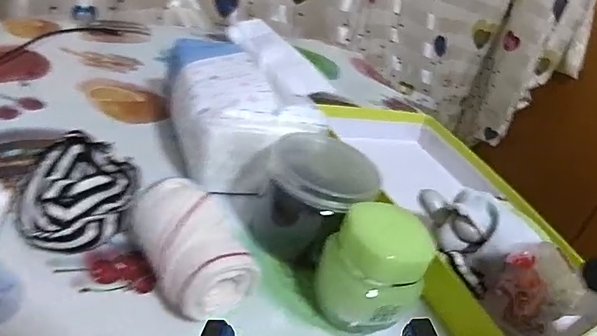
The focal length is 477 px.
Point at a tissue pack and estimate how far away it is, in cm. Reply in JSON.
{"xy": [232, 105], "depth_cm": 29.4}
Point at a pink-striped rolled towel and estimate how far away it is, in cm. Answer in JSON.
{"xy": [193, 260], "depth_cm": 21.5}
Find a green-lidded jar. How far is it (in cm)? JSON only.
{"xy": [374, 264], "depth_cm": 23.4}
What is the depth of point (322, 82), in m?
0.317
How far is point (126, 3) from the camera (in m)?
0.610
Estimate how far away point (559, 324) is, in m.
0.293
